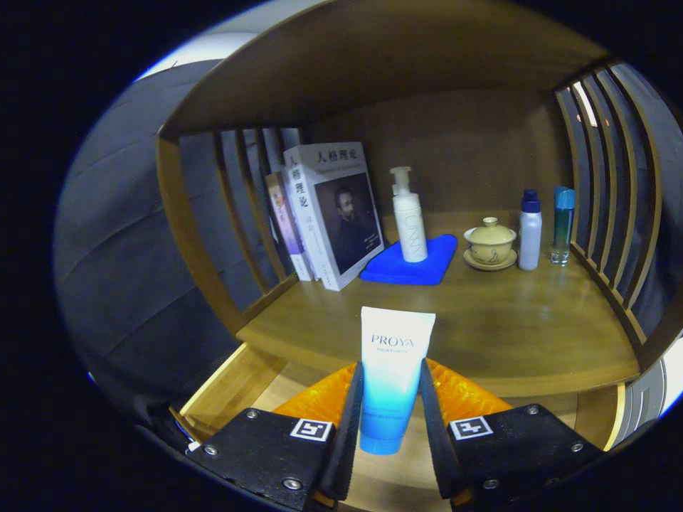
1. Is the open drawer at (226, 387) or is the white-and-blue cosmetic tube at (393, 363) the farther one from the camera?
the open drawer
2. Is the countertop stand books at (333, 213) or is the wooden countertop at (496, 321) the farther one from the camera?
the countertop stand books
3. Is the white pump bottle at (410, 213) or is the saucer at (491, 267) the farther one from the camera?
the white pump bottle
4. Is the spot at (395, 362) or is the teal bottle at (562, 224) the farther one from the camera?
the teal bottle at (562, 224)
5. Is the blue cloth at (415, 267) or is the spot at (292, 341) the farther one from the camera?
the blue cloth at (415, 267)
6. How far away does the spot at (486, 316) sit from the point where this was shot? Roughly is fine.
approx. 9 inches
